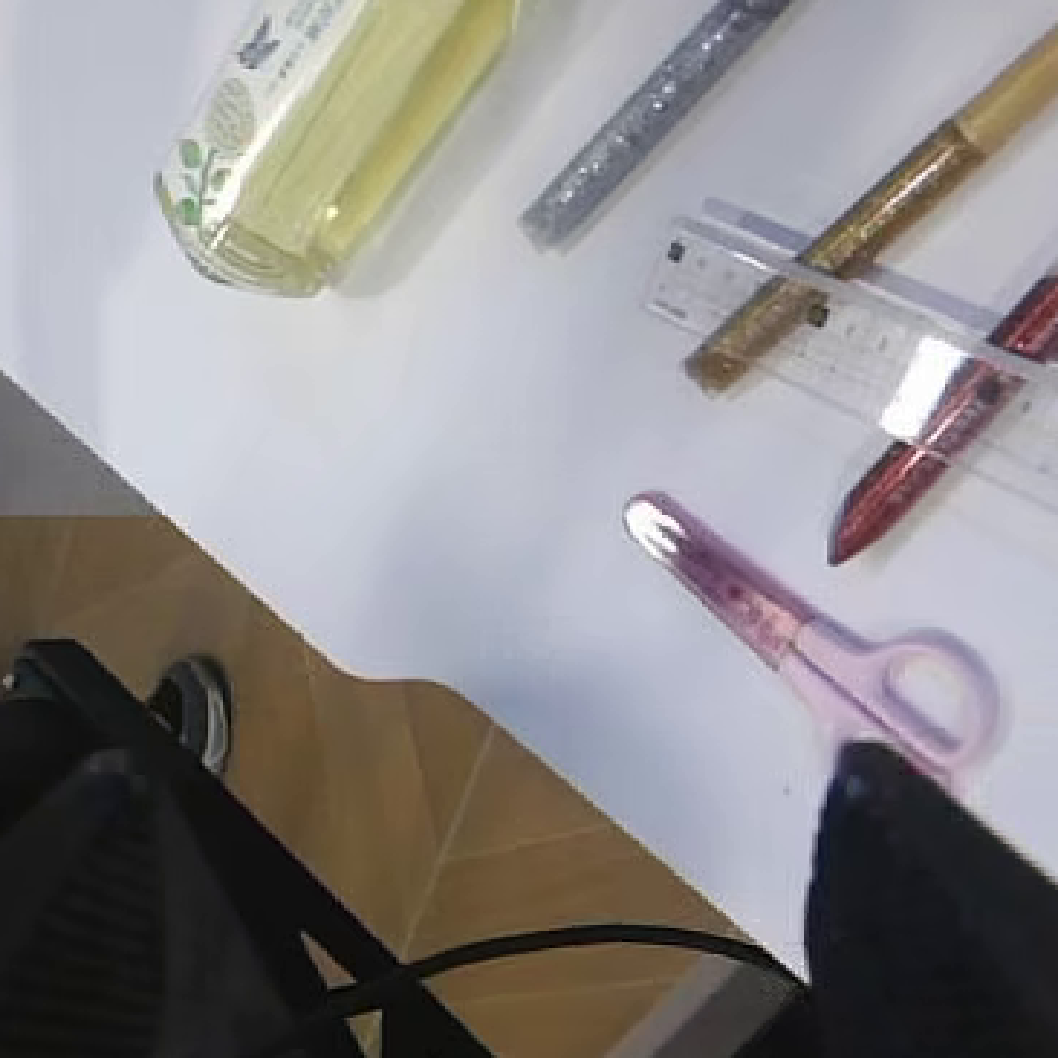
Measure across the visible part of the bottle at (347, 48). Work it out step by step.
Real size ≈ 7.0 cm
Edges: (266, 0), (454, 112)
Size in pixels = √((454 − 266)² + (112 − 0)²) = 219 px
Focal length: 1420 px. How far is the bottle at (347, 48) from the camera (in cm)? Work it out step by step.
Depth = focal length × real size ÷ size in pixels = 1420 × 7.0 ÷ 219 = 45.4 cm
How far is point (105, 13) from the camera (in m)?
0.644
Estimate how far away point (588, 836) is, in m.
1.366
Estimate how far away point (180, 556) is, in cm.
187.4
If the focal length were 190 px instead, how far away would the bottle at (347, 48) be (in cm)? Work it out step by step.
Depth = focal length × real size ÷ size in pixels = 190 × 7.0 ÷ 219 = 6.1 cm
